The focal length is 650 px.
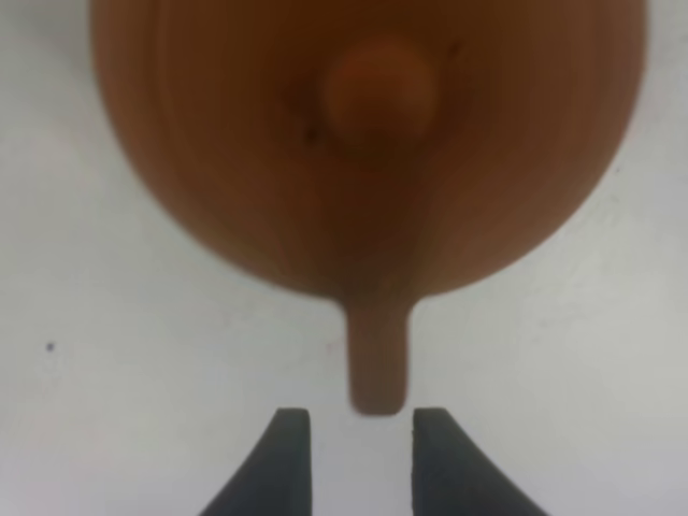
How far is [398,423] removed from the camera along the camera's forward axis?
204 millimetres

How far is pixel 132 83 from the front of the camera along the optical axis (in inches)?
5.45

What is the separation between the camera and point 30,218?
173 millimetres

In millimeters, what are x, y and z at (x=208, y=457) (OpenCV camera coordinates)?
(-45, 68, 221)

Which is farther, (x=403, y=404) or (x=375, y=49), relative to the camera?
(x=403, y=404)

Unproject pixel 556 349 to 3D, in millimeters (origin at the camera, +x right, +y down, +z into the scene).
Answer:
(59, 26, 182)

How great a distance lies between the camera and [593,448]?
203 mm

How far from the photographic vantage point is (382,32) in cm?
13.0

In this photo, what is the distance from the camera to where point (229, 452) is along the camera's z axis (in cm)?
21.8

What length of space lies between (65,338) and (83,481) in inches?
2.60

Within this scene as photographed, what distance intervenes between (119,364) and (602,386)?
0.142 m

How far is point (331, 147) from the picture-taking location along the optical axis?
0.142 m

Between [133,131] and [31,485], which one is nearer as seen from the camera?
[133,131]

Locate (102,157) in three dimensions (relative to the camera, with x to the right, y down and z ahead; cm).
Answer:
(-5.9, -2.4, 16.1)

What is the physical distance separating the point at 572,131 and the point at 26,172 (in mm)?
132

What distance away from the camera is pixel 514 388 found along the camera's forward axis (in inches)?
7.55

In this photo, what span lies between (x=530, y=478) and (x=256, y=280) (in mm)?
112

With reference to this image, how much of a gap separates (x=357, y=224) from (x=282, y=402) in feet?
0.264

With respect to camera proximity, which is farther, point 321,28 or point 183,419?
point 183,419

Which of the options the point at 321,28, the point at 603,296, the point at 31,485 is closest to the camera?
the point at 321,28

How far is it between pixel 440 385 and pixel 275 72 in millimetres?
106

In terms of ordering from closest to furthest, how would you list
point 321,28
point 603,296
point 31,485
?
point 321,28 → point 603,296 → point 31,485

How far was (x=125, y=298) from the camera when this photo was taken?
18.5cm
